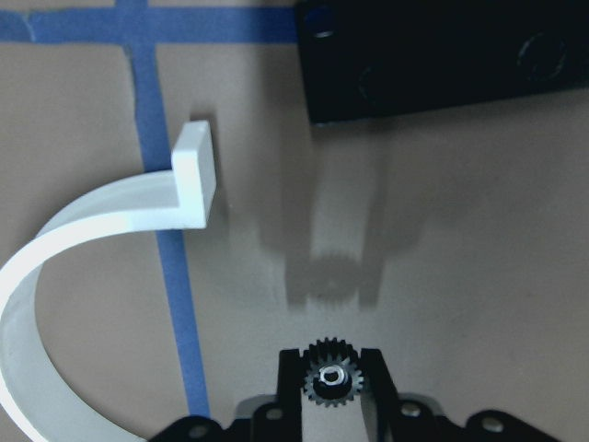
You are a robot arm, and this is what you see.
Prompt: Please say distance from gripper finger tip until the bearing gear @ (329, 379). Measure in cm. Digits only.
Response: 0.5

